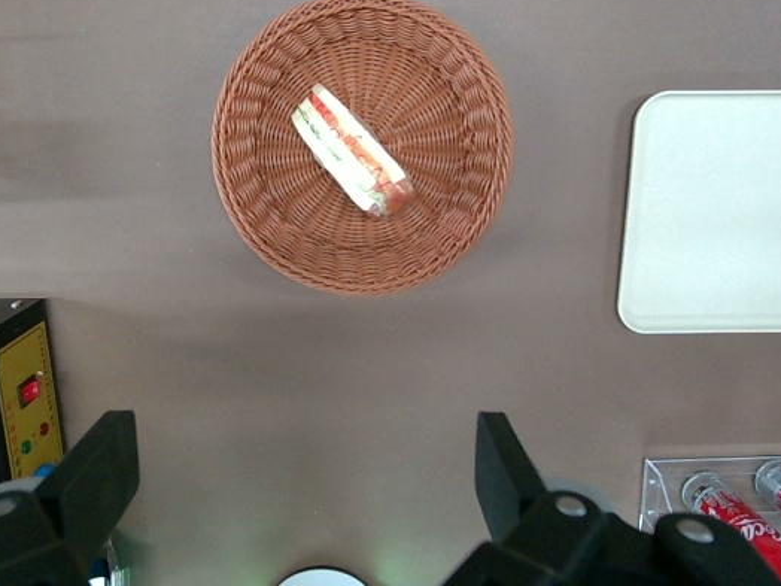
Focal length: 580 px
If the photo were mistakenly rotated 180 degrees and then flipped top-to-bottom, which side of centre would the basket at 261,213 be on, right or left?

Right.

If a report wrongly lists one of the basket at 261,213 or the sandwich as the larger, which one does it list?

The sandwich.

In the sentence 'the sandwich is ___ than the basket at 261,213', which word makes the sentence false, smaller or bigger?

Bigger.

